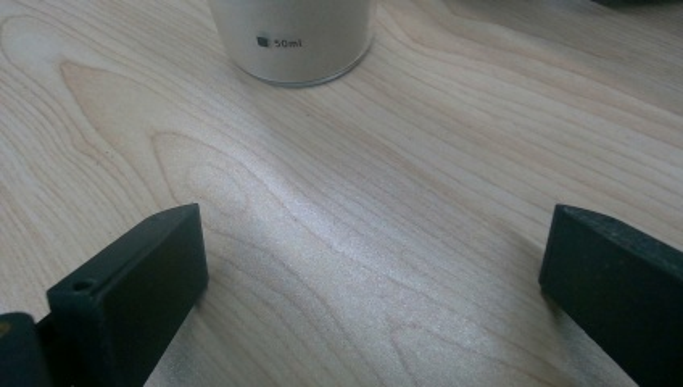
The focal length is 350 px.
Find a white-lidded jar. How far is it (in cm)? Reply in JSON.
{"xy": [295, 41], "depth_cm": 11.1}
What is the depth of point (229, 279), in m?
0.10
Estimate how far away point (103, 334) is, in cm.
5.3
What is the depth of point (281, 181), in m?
0.11
